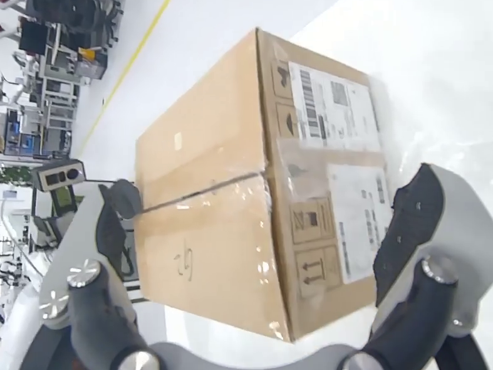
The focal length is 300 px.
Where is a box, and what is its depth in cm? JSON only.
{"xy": [260, 228], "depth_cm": 22.0}
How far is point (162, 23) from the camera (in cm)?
268.2
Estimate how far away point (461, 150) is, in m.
0.262
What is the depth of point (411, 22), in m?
0.308
